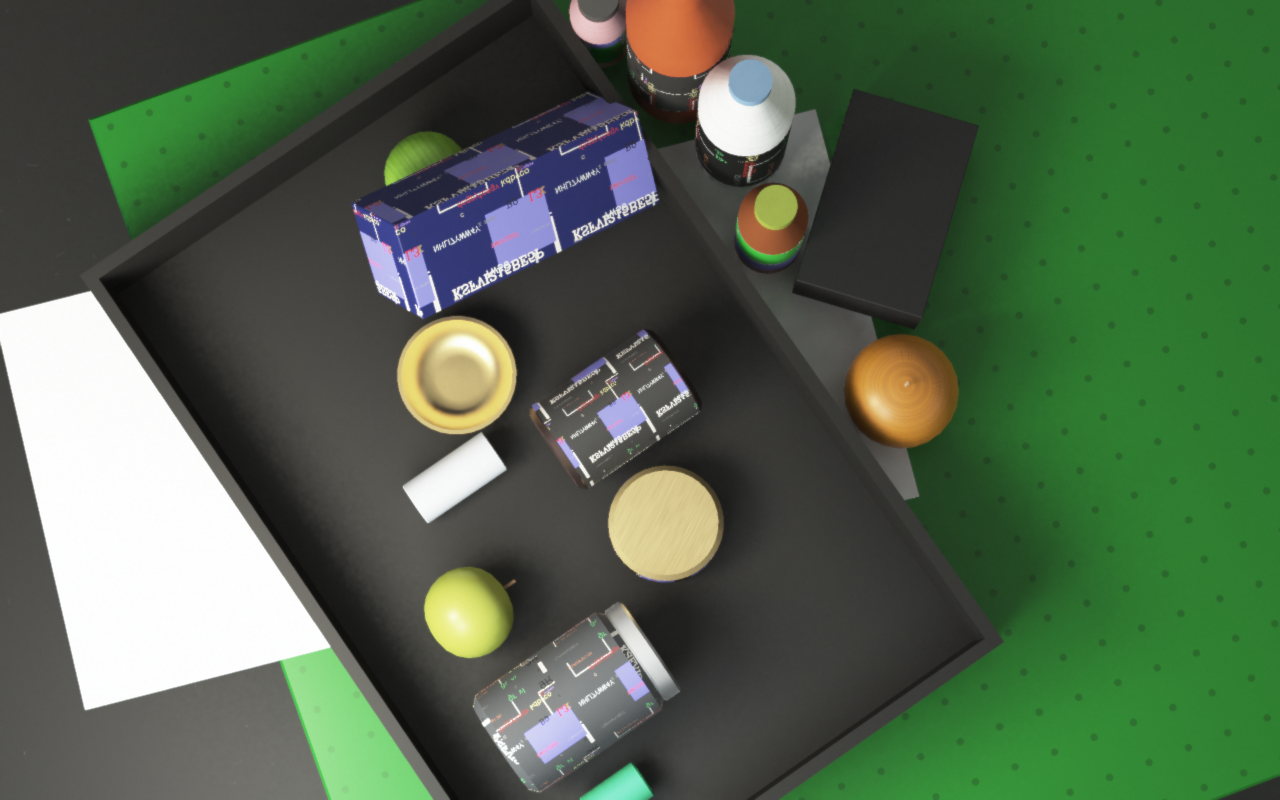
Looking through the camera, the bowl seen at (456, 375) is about 2.01 metres away.
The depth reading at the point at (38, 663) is 2.62 metres.
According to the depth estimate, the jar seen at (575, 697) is 1.90 metres from the camera.
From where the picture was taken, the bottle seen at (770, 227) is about 1.89 metres away.
